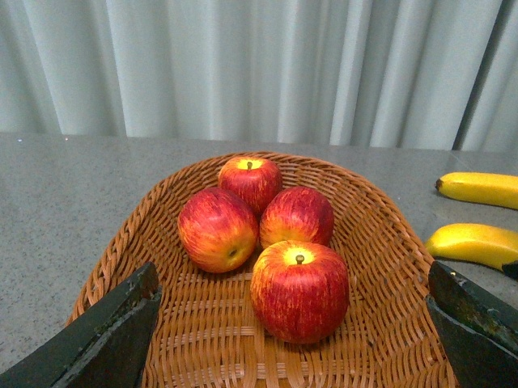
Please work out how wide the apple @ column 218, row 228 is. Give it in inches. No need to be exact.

3 in

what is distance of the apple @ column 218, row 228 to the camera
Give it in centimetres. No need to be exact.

26 cm

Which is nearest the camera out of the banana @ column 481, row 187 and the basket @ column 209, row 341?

the basket

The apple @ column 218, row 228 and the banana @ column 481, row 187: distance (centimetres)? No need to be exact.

37 cm

